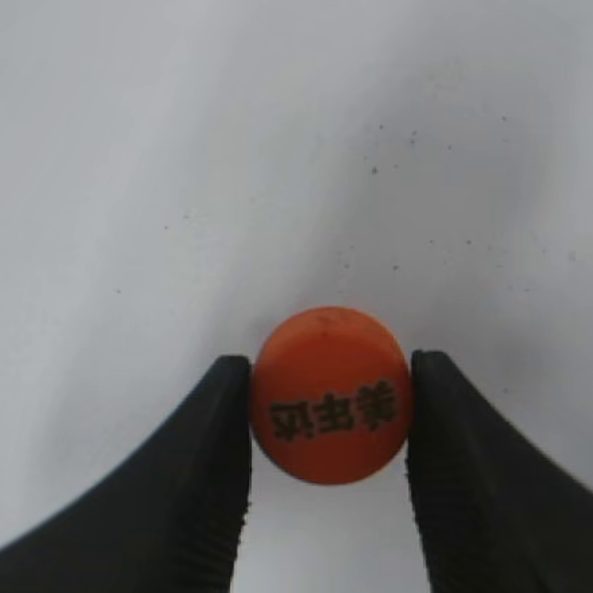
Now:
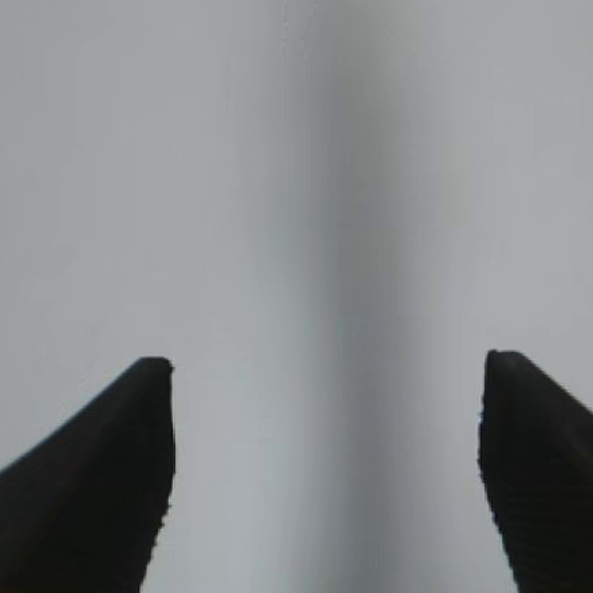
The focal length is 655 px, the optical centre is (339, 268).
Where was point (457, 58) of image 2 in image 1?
out of view
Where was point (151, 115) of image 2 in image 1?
out of view
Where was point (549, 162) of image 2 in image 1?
out of view
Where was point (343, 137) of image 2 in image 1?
out of view
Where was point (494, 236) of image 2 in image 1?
out of view
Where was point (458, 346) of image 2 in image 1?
out of view
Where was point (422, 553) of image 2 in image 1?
out of view
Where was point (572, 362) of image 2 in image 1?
out of view
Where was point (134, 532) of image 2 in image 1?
on the gripper
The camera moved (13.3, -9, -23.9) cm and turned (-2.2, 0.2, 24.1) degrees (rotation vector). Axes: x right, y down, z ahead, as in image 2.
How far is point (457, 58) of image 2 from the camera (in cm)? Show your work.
In image 1: out of view, so can't triangulate
Estimated depth: about 38.2 cm
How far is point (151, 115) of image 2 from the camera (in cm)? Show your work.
In image 1: out of view, so can't triangulate
Estimated depth: about 37.8 cm
